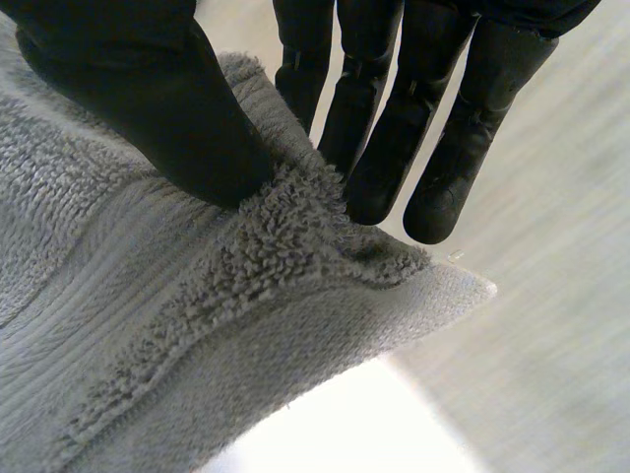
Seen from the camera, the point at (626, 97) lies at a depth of 0.45 meters.
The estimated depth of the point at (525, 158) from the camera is 0.50 meters.
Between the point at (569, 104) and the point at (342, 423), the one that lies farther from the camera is the point at (569, 104).
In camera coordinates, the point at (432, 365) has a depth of 0.56 meters.
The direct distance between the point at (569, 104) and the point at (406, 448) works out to 0.46 meters.
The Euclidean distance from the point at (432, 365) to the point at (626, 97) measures 0.41 meters.
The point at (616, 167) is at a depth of 0.45 meters.
